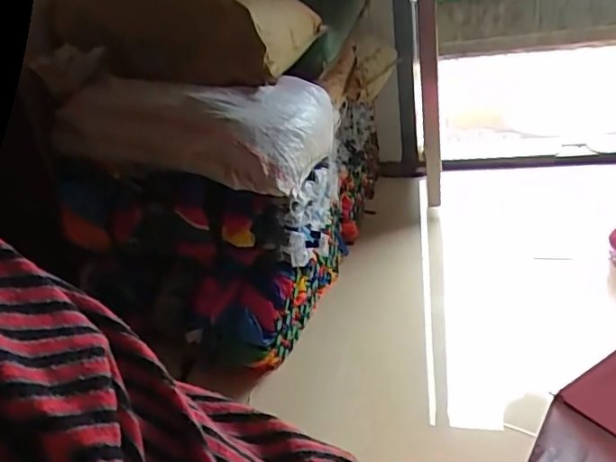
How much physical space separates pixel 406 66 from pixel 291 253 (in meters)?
0.90

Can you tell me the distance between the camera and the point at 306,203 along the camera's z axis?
1.26 m

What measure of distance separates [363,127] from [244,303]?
35.30 inches

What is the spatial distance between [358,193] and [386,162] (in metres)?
0.43

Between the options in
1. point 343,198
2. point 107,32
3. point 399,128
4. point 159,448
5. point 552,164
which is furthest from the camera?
point 552,164

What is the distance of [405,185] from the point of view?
2121 mm

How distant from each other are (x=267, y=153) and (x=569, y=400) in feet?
2.45

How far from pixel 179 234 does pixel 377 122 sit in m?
1.05

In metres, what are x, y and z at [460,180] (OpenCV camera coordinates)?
(0.602, -0.201, 2.300)

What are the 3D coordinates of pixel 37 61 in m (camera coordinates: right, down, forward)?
(-0.603, -0.377, 1.296)

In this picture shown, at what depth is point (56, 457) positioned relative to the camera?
19.1 centimetres

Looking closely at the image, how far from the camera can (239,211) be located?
127.8 cm

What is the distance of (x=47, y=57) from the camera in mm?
1304

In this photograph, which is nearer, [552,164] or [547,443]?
[547,443]

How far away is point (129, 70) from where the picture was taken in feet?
4.53

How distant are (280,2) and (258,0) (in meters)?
0.08

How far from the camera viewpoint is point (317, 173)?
1340 mm

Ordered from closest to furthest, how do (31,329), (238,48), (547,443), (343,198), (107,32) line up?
(31,329) → (547,443) → (238,48) → (107,32) → (343,198)

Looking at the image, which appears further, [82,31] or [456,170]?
[456,170]

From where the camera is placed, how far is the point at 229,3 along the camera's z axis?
1215 mm

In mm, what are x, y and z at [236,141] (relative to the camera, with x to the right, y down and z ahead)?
(-138, -173, 1124)

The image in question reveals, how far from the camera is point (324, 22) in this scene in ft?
4.43

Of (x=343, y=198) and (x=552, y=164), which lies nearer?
(x=343, y=198)
